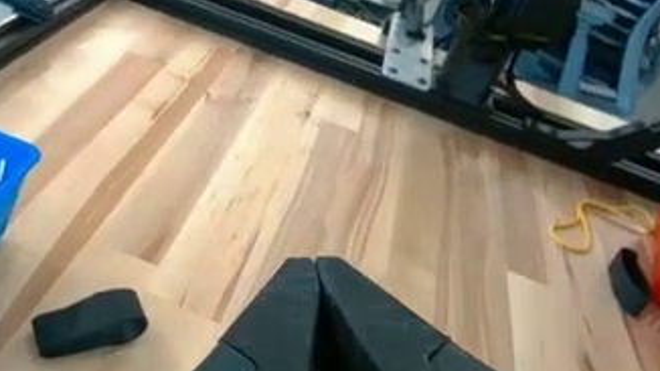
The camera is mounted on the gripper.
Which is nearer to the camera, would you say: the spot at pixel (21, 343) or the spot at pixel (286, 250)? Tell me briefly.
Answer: Going with the spot at pixel (21, 343).
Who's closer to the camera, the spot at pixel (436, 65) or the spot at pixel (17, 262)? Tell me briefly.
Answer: The nearer one is the spot at pixel (17, 262).
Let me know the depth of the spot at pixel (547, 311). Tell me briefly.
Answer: Somewhere near 47.2 centimetres.
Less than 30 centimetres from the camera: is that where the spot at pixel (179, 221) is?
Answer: nope
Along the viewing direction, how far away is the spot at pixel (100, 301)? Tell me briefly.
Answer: Around 31.6 centimetres.
